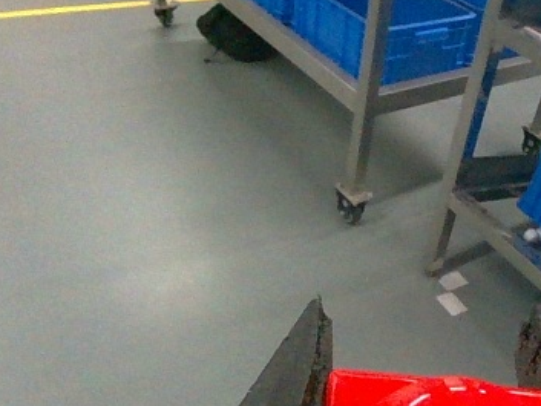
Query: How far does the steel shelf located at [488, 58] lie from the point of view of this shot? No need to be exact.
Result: About 1.2 m.
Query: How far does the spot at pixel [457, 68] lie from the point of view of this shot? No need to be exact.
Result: About 1.6 m.
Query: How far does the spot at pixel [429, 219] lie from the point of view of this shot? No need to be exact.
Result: About 1.7 m.
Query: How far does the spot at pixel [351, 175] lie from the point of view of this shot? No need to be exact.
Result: About 1.6 m.
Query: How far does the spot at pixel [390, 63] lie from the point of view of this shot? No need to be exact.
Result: About 1.5 m.
